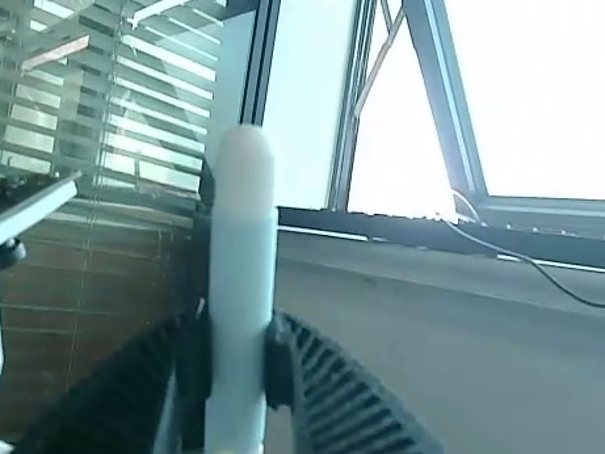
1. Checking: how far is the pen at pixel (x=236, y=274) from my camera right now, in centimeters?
around 11.5 cm
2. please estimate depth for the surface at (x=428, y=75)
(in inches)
around 29.3 in
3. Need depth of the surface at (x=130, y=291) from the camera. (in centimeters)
around 66.6 cm
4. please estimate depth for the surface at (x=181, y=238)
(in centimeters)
around 70.1 cm
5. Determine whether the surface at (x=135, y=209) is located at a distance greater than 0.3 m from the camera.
yes
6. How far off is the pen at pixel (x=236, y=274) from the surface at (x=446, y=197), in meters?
around 0.708 m
